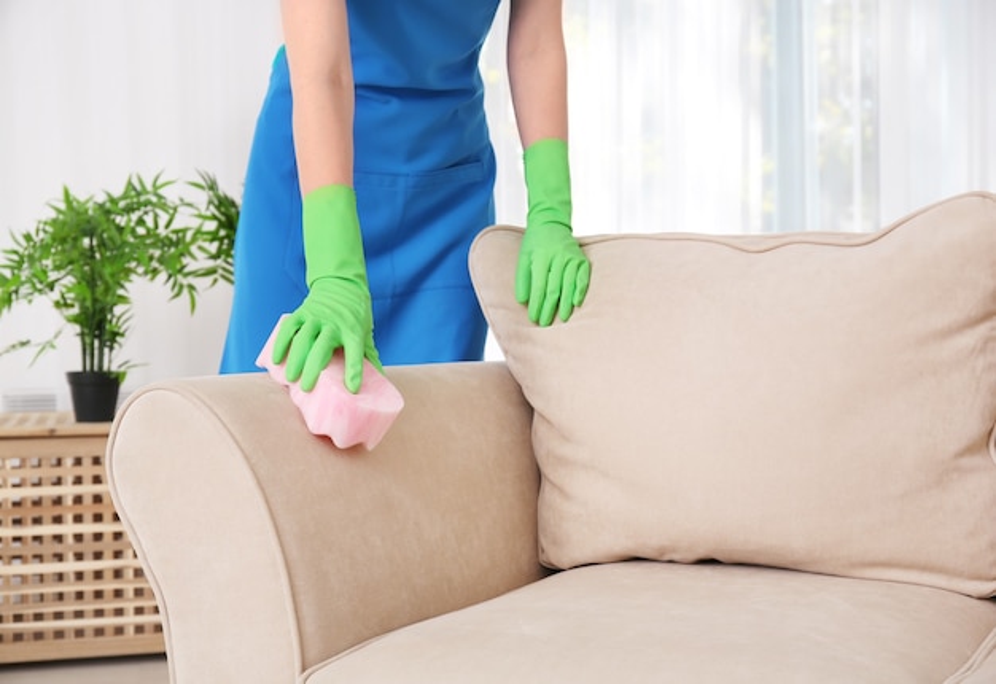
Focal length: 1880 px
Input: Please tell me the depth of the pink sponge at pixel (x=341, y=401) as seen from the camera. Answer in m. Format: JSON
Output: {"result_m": 2.21}
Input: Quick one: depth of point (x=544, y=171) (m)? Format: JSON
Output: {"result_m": 2.90}
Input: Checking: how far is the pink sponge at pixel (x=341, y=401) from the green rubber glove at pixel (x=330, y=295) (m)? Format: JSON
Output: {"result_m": 0.29}
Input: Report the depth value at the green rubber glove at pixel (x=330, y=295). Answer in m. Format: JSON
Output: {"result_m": 2.47}
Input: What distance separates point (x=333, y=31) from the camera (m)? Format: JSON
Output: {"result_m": 2.62}
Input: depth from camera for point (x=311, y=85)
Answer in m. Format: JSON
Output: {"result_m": 2.60}
